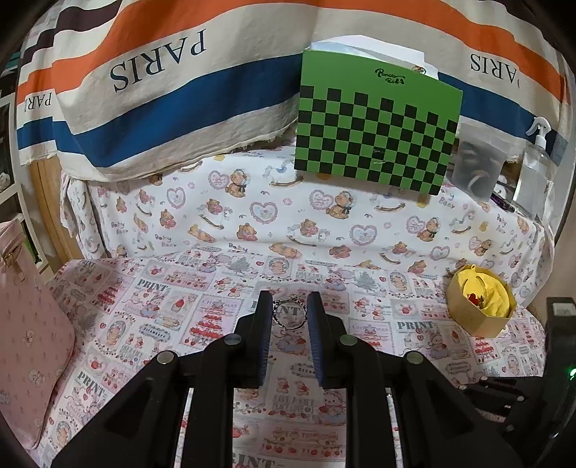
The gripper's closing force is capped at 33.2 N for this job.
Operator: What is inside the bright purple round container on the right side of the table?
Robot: That container is yellowish, not purple; it holds small colourful items.
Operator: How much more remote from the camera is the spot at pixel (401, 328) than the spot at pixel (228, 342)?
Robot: 6.2 inches
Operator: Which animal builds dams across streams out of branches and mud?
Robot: The beaver.
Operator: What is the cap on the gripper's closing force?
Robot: The closing force is capped at 33.2 N.
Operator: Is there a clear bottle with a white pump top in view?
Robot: Yes, on the right.
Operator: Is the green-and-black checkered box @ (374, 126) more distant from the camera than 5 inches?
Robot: yes
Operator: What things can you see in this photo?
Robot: There is a table with a teddy bear and heart patterned cloth, a striped fabric with lettering, a checkered box, a pump bottle, a translucent container, a round yellowish container and a black gripper.
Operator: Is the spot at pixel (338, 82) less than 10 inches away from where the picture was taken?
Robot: yes
